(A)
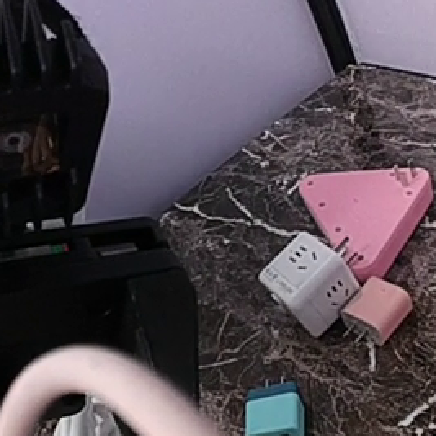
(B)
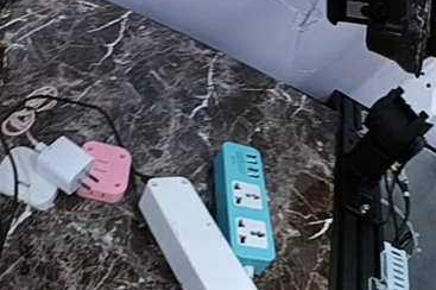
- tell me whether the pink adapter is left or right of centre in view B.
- left
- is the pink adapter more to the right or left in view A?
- right
